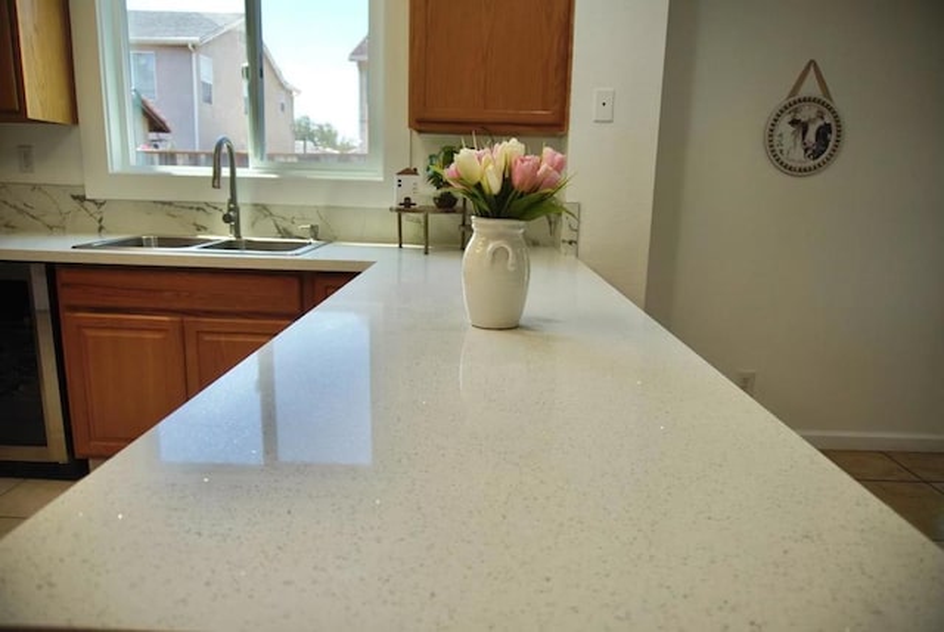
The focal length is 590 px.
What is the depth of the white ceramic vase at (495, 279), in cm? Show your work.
Edge pixels: (500, 218), (489, 329)
True size ≈ 20.6 cm
Size in pixels = sqrt((500 - 489)^2 + (329 - 218)^2) = 112 px
Distance from the camera = focal length * true size / size in pixels = 590 * 20.6 / 112 = 108.5 cm
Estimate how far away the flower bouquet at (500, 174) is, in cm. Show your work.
Edge pixels: (433, 169), (566, 168)
True size ≈ 24.3 cm
Size in pixels = sqrt((566 - 433)^2 + (169 - 168)^2) = 133 px
Distance from the camera = focal length * true size / size in pixels = 590 * 24.3 / 133 = 107.8 cm
